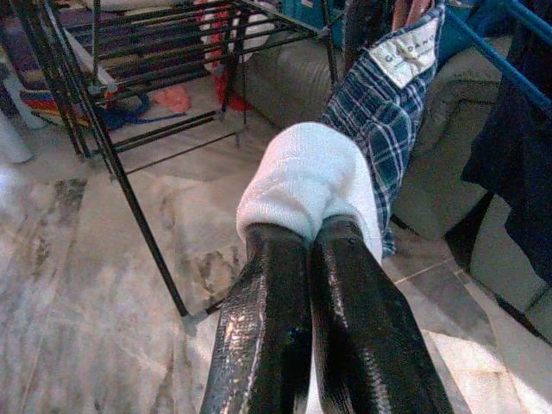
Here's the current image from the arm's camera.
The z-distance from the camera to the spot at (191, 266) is 90.3 cm.
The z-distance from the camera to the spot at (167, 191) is 109.3 cm.
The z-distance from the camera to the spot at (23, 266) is 89.7 cm.
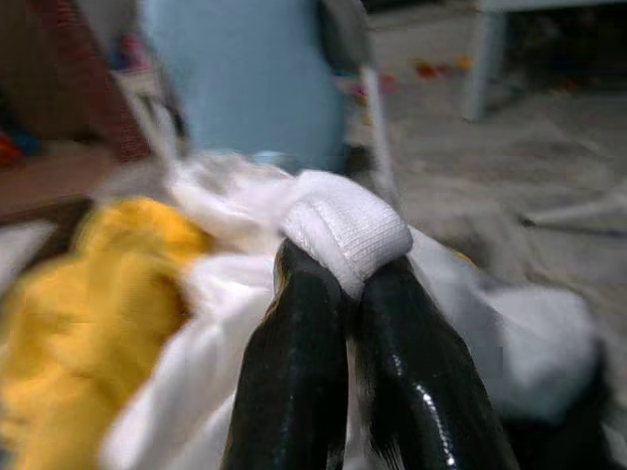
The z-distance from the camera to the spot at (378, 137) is 76.0 cm.
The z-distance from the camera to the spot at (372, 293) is 6.9 cm.
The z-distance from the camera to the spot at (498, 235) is 110.1 cm.
